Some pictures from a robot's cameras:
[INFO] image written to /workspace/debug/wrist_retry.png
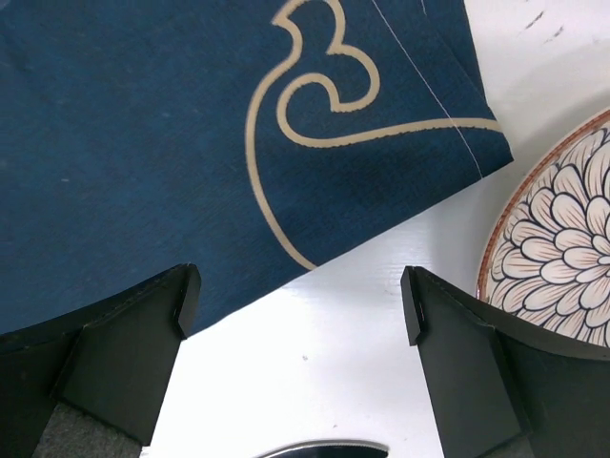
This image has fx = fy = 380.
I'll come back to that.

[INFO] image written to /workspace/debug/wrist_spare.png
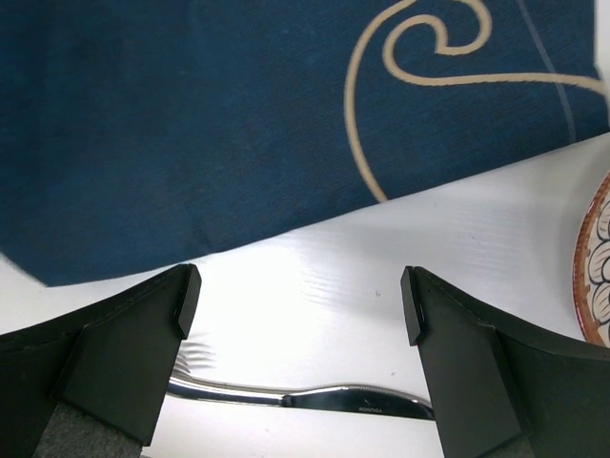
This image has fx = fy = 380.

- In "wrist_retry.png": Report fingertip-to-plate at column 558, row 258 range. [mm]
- Something like 183 mm.
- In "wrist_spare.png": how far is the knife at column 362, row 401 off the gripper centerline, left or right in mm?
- Close to 43 mm right.
